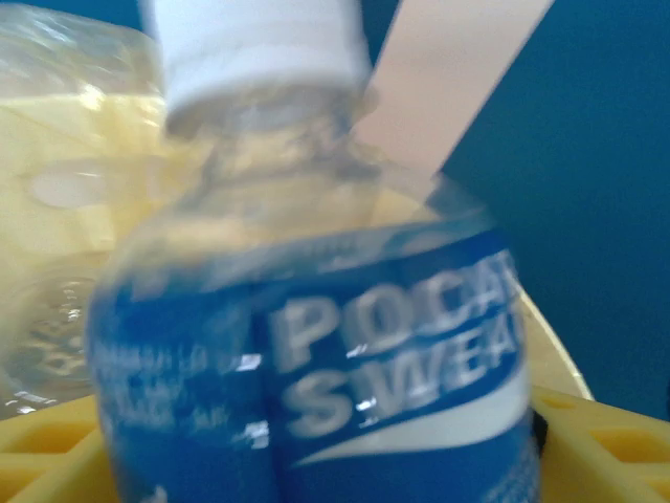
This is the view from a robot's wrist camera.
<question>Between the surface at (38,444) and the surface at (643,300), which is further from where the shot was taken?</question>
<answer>The surface at (643,300)</answer>
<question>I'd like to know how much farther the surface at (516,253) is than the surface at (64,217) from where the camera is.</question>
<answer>6.7 cm</answer>
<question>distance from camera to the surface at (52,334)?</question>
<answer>19.8 cm</answer>
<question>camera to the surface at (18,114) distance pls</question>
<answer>13.0 cm</answer>
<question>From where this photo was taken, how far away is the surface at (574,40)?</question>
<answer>18.4 cm</answer>
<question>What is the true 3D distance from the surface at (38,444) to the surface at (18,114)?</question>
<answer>11.2 cm</answer>
